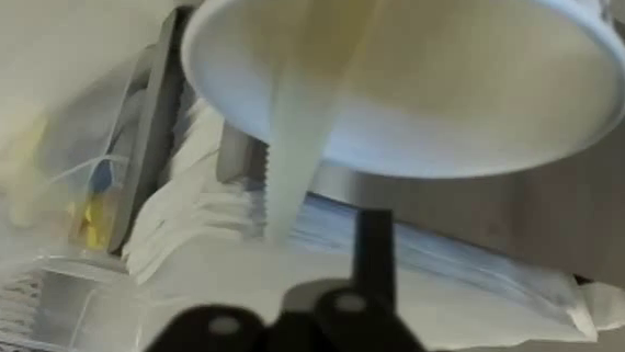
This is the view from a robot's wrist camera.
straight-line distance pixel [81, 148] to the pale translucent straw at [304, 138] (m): 0.260
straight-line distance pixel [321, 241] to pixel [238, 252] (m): 0.034
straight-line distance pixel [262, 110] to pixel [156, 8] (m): 0.198
